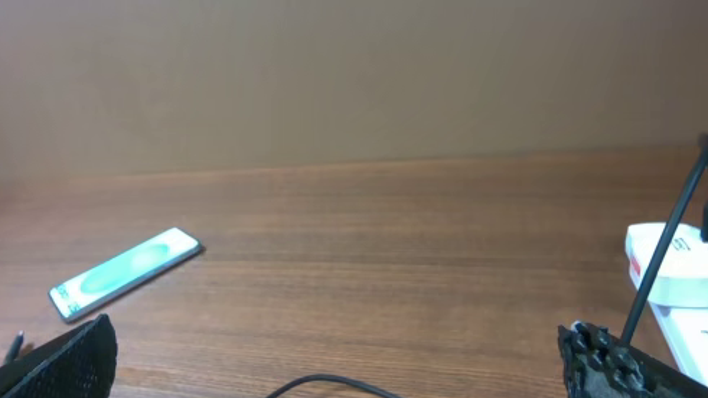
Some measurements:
Q: Compared with the jaws, is the phone near x=84, y=292 on the left or the right?
A: left
Q: how far forward along the approach axis is the phone near x=84, y=292 relative to the finger tips
Answer in centimetres. Leave out the unit.
A: 29.4
